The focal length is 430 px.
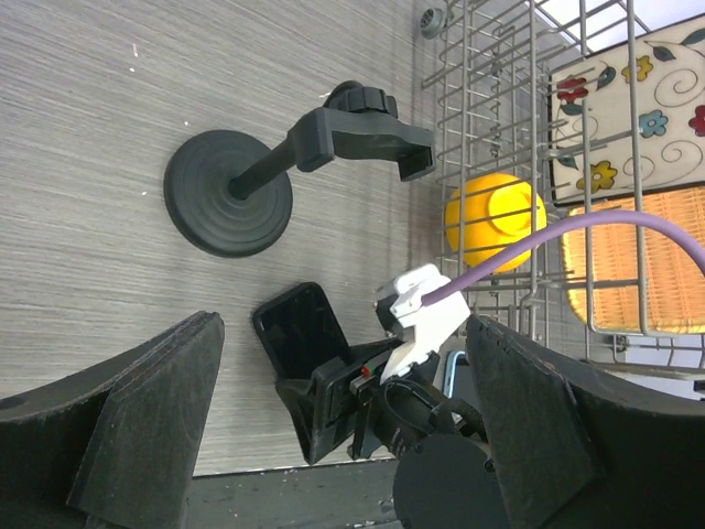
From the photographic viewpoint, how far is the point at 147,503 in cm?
9.3

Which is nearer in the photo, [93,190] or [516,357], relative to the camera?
[516,357]

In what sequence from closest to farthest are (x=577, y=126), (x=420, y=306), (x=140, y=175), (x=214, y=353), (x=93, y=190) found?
(x=214, y=353) → (x=420, y=306) → (x=93, y=190) → (x=140, y=175) → (x=577, y=126)

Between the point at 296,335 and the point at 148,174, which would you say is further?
the point at 296,335

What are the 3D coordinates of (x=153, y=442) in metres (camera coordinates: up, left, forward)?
(-0.039, 0.044, 0.095)

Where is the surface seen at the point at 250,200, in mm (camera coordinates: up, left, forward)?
(58, 89, 374)

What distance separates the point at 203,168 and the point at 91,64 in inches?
4.37

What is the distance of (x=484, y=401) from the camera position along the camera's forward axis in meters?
0.130

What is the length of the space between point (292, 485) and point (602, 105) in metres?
0.608

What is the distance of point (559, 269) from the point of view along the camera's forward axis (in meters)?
0.623

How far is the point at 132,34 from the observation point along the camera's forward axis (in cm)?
34.9

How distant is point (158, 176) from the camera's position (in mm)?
349

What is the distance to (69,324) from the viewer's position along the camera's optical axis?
0.303 m

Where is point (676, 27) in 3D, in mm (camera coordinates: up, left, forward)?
(297, -401, 531)

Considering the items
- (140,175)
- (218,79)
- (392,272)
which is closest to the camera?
(140,175)

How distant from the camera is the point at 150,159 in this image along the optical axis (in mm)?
347

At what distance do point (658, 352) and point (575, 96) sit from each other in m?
0.488

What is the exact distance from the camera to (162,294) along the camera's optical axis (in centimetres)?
34.0

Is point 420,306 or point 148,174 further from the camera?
point 148,174

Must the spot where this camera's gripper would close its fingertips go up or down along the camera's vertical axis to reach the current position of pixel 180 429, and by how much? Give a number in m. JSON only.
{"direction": "down", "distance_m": 0.024}

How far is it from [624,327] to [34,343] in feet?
2.080

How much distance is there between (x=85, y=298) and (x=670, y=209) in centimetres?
66.9

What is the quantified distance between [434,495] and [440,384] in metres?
0.302

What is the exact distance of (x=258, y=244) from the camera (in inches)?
14.94

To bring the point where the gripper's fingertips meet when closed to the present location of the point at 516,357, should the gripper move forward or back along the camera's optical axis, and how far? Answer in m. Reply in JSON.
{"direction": "back", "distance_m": 0.043}

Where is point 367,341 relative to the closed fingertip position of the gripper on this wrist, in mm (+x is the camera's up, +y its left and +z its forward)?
(-59, -18, 302)

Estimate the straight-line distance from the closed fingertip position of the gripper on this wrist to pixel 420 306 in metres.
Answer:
0.121
